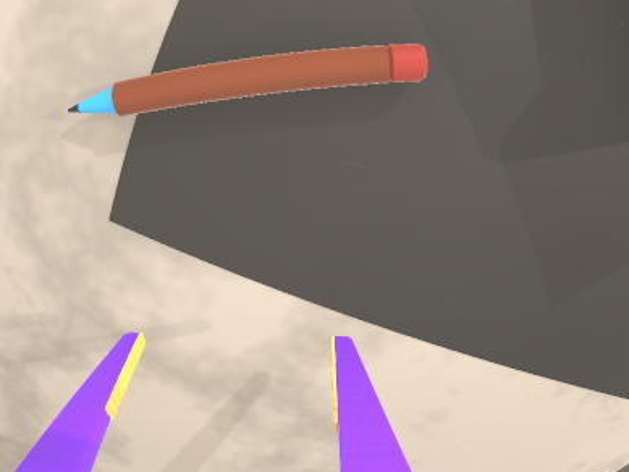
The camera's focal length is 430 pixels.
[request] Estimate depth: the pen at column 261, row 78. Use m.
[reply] approx. 0.088 metres
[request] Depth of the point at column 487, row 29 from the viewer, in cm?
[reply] approx. 9.0 centimetres
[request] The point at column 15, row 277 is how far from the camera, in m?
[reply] approx. 0.126 metres
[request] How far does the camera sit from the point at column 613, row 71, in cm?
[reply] approx. 9.2 centimetres
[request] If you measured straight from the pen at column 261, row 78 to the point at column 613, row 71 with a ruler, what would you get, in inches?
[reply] approx. 3.7 inches
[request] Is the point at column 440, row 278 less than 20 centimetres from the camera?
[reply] yes
